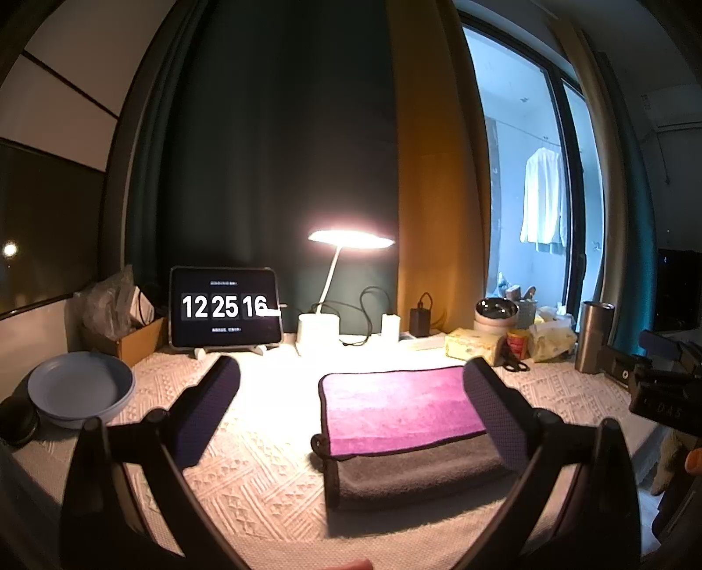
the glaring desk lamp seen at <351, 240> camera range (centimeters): 48.3
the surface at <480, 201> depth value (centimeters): 64.3
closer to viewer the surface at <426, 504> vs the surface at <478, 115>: surface at <426, 504>
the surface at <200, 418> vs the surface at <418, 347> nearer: surface at <200, 418>
